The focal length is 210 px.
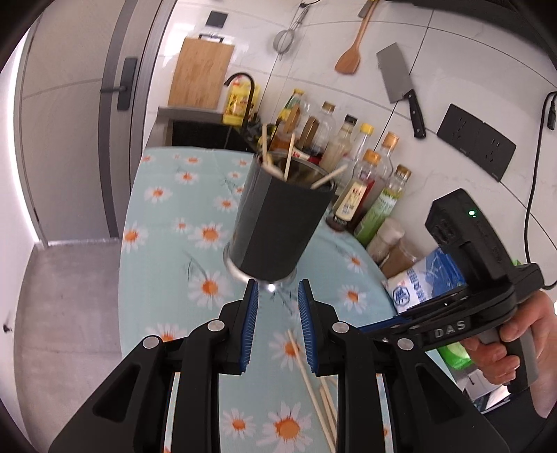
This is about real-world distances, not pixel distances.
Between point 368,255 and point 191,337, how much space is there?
43.7 cm

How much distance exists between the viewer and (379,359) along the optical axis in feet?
0.202

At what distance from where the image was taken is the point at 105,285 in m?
0.954

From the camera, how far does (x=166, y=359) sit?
62mm

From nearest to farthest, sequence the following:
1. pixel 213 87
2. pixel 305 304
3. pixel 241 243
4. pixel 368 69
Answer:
1. pixel 305 304
2. pixel 241 243
3. pixel 368 69
4. pixel 213 87

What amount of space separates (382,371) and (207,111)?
1162 millimetres

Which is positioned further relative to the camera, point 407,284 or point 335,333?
point 407,284

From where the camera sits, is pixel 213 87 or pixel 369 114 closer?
pixel 369 114

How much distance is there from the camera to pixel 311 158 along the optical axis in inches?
22.67

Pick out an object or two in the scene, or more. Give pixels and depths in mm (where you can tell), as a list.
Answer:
- grey floor [69, 296]
- daisy-print tablecloth [167, 216]: 346 mm
- grey door [69, 139]
- white tiled wall [452, 52]
- round black cup [278, 223]: 238 mm

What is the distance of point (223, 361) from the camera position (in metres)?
0.065

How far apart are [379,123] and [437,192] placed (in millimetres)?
236

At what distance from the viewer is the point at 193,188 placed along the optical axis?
0.437 m

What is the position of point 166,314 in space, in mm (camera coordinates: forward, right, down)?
(219, -136, 98)

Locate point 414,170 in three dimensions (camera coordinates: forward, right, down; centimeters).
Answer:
(40.1, 30.2, -14.0)

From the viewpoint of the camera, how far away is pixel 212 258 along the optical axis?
0.313m

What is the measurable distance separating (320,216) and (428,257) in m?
0.265

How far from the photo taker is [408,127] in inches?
15.44
